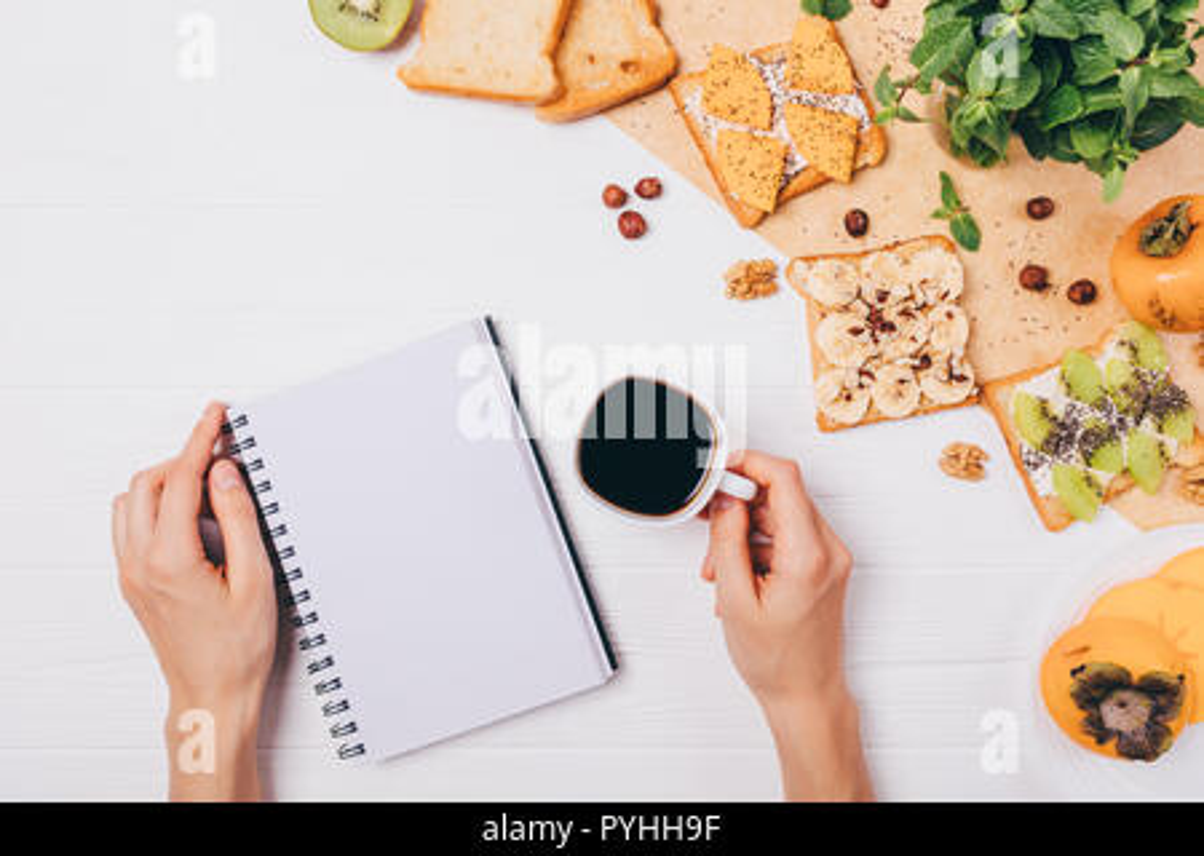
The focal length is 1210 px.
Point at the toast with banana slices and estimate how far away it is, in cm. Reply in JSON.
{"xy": [886, 333], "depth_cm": 69.5}
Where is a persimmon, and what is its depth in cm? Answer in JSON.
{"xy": [1119, 688], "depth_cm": 64.3}
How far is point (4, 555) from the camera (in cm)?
71.3
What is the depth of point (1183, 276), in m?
0.657
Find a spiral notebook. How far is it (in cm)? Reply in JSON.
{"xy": [421, 544], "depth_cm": 69.9}
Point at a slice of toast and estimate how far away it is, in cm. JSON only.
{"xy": [795, 175], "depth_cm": 69.8}
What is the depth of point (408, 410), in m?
0.698
